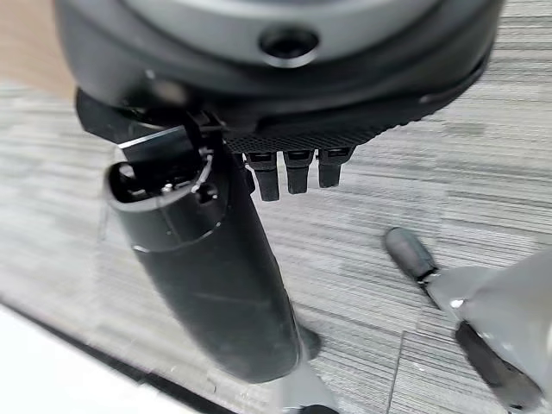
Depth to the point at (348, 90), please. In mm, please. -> 51 mm
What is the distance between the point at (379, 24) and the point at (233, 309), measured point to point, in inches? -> 2.9 in
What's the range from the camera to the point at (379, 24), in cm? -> 4.2 cm
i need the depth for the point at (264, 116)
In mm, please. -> 55 mm
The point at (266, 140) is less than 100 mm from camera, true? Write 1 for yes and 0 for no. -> 1
